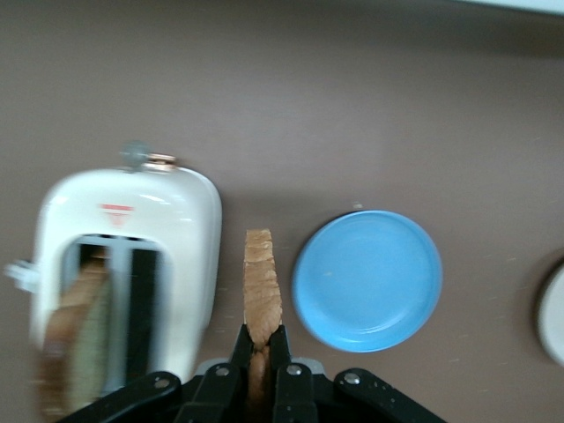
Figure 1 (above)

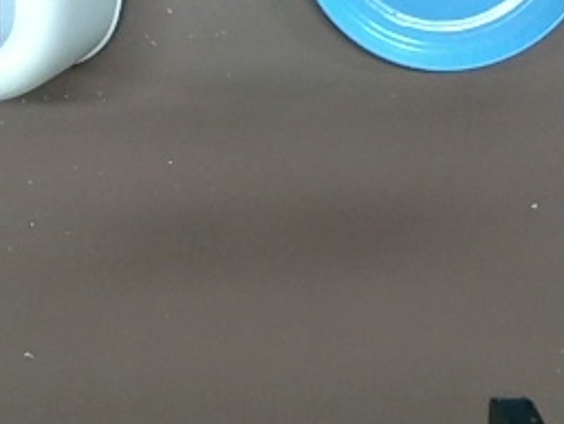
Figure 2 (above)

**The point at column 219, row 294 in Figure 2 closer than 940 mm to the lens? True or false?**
True

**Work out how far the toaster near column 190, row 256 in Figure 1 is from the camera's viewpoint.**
290 mm

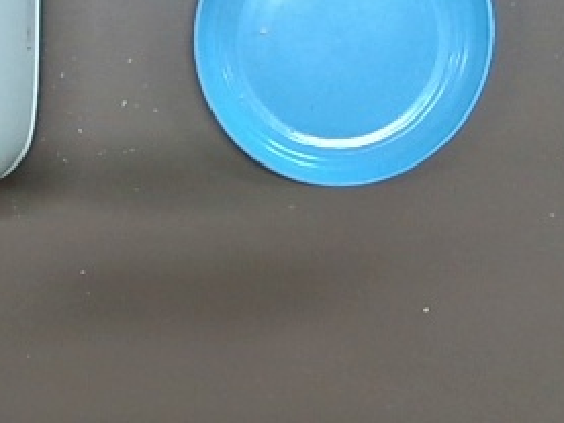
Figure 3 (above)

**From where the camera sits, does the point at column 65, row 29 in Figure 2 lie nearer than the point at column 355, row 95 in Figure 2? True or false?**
True

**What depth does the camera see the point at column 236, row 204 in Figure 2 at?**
601 mm

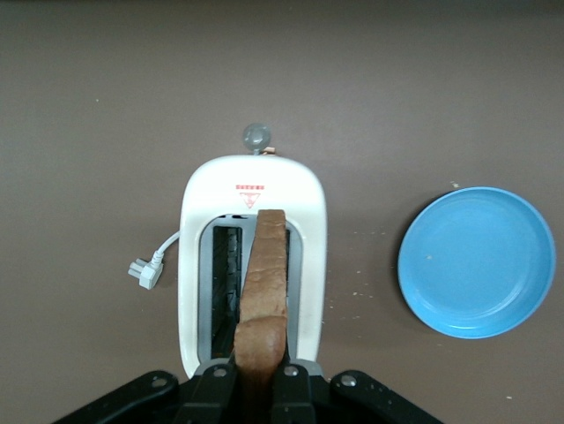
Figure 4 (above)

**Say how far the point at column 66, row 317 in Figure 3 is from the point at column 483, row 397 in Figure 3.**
323 mm

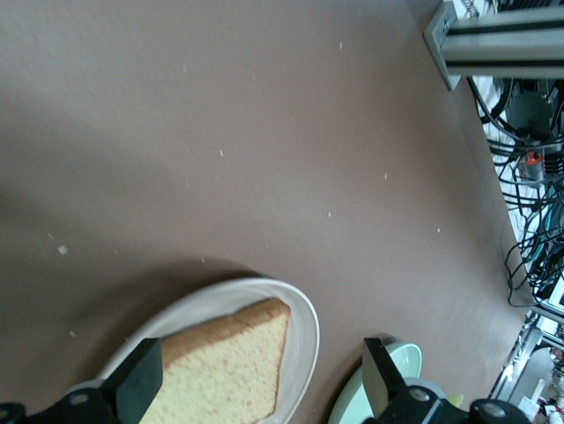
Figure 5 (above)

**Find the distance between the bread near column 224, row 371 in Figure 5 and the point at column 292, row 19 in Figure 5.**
242 mm

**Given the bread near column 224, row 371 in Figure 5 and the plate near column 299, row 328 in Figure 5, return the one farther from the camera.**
The plate

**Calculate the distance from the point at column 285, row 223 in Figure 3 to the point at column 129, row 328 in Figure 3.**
139 mm

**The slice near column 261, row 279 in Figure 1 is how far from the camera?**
171 mm

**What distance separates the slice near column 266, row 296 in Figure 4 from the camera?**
145 mm

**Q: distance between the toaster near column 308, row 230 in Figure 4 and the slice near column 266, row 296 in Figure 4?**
150 mm

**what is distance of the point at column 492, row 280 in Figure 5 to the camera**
759 mm

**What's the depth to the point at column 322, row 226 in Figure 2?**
607 mm

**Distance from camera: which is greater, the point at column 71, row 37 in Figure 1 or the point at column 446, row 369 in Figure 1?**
The point at column 446, row 369 in Figure 1

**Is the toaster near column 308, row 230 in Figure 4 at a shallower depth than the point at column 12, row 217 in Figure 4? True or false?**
True

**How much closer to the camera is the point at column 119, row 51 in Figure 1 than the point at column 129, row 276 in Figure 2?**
222 mm

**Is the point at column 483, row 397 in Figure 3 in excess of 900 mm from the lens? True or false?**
False

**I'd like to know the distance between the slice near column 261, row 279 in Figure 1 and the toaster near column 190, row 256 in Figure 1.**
137 mm

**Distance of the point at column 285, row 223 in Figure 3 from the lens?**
578 mm

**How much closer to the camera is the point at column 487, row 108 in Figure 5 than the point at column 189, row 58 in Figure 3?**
94 mm

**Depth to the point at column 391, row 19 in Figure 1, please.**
427 mm

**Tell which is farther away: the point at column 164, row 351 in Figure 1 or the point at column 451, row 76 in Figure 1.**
The point at column 451, row 76 in Figure 1

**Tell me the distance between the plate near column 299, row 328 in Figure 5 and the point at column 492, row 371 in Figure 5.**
1135 mm

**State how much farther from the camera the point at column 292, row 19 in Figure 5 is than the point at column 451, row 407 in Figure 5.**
118 mm

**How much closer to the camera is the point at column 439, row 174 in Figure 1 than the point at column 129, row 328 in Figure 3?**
119 mm

